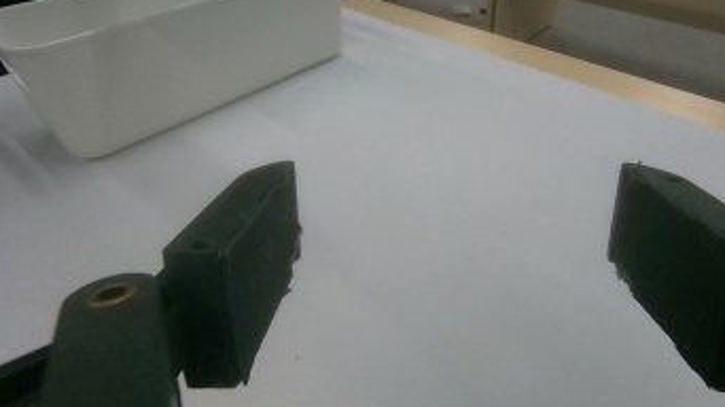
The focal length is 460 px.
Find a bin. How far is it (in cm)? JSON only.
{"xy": [166, 32], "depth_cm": 33.5}
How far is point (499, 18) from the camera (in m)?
1.81
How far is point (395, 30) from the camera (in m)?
0.53
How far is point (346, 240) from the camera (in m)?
0.28
